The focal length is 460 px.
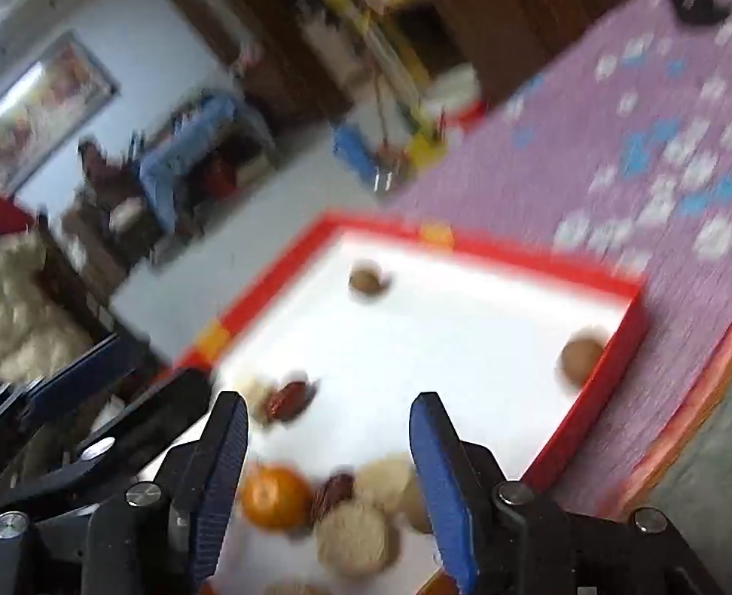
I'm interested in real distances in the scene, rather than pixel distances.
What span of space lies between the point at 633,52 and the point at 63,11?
532.6 centimetres

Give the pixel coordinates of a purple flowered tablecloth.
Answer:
[716,129]

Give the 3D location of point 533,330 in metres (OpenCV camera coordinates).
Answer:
(0.072, 0.014, 0.189)

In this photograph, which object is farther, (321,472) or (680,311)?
(321,472)

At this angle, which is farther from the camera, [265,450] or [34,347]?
[34,347]

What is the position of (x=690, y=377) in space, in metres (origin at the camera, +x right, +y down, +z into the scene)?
(0.122, 0.030, 0.140)

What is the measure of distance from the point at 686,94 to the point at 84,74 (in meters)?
5.20

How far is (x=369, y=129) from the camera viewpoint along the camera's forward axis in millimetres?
3042

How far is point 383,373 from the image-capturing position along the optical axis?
0.22 meters

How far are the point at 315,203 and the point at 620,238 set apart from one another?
99.84 inches

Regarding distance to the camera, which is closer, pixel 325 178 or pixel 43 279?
pixel 43 279

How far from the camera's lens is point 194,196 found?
3.67m

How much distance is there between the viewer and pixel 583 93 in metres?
0.32

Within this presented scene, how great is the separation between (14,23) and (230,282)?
3.69 meters

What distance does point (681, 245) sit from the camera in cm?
18.0

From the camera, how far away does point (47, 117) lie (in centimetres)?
372.0

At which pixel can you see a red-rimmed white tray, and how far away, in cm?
[629, 327], 14.8 cm

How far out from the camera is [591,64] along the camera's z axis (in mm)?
346

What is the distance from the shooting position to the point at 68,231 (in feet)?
11.08
